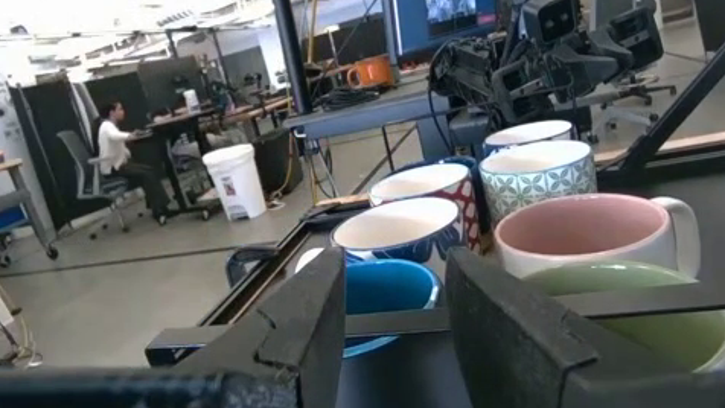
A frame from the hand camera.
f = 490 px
Operator: distance camera the spot at pixel (x=54, y=72)
Report lengths in centimeters. Leave out the unit.
Robot: 491
Operator: Quick one: depth of the spot at pixel (x=434, y=134), in centimeters? Leave out the unit.
Robot: 115
Operator: Tell me if the spot at pixel (x=90, y=283) is beyond 700 cm from the camera. True or false?
Robot: false
Operator: I'm wondering how far the spot at pixel (x=54, y=72) is from the spot at pixel (x=346, y=67). Report lengths in centimeters. Leave out the unit.
Robot: 480
Operator: Check which of the spot at pixel (x=235, y=31) and the spot at pixel (x=137, y=274) is farther from the camera.
Robot: spot at pixel (x=235, y=31)
Operator: does the spot at pixel (x=346, y=67) exceed 80 cm in distance from the camera
True or false?
Robot: true
Operator: Could you estimate how far the spot at pixel (x=224, y=143) is from the camera, in centimeters? Leave out the unit.
Robot: 504
